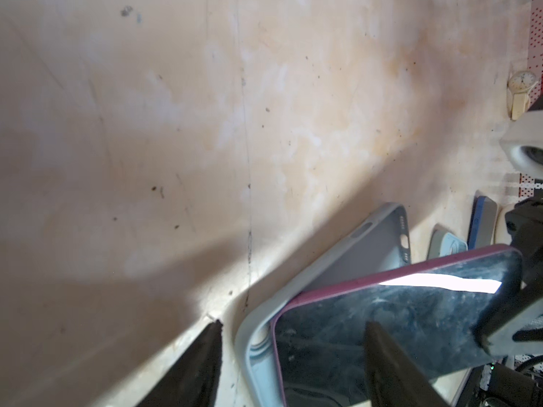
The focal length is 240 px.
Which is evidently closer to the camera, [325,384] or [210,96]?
[210,96]

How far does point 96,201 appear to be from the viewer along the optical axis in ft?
0.279

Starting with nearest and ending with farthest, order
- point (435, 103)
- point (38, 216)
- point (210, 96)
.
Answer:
point (38, 216) < point (210, 96) < point (435, 103)

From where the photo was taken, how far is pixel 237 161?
0.110 m

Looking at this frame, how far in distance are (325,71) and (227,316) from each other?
0.128 meters

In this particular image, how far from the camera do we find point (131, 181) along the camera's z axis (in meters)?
0.089

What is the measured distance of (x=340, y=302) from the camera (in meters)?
0.119

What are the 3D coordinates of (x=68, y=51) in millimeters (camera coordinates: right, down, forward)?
(-59, -42, 77)

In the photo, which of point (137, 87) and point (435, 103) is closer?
point (137, 87)

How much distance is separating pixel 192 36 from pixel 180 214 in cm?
6.3

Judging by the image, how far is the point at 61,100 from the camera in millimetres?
77

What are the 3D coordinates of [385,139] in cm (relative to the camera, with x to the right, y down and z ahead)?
(8.3, -4.4, 17.0)

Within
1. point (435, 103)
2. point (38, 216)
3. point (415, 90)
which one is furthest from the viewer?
point (435, 103)

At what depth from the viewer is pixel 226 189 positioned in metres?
0.109

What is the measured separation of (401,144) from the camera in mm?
184

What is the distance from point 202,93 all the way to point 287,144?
45 mm

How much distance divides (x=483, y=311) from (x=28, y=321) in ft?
0.667

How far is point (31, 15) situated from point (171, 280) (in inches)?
3.37

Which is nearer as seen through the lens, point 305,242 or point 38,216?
point 38,216

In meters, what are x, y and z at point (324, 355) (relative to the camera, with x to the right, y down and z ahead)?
(0.027, 0.071, 0.124)

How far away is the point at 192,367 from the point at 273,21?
130mm

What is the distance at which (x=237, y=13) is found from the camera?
10.2cm

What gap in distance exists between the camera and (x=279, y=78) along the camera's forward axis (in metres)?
0.117
